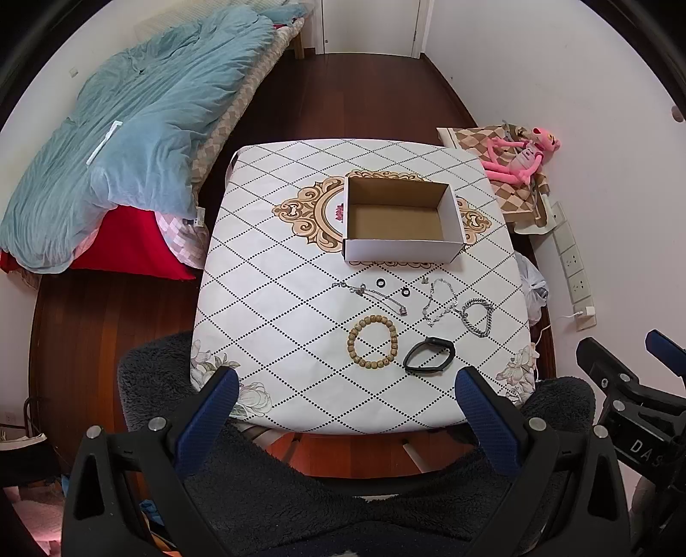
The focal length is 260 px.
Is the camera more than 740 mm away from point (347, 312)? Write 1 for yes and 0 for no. 0
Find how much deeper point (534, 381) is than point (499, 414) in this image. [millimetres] 308 mm.
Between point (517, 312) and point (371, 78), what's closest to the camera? The closer one is point (517, 312).
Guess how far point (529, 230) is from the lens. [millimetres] I'd estimate 752 mm.
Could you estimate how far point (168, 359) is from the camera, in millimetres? I'd say 334 mm.
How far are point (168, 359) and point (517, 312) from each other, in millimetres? It's about 589 mm.
